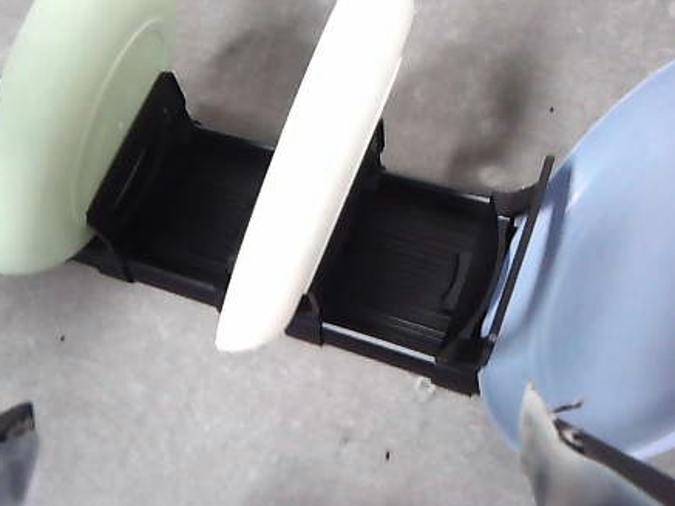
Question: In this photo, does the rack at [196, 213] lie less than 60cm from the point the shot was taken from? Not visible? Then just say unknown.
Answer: Yes.

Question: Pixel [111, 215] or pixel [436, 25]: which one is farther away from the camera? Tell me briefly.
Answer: Pixel [436, 25] is farther.

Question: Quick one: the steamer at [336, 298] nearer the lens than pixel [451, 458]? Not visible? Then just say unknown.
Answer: unknown

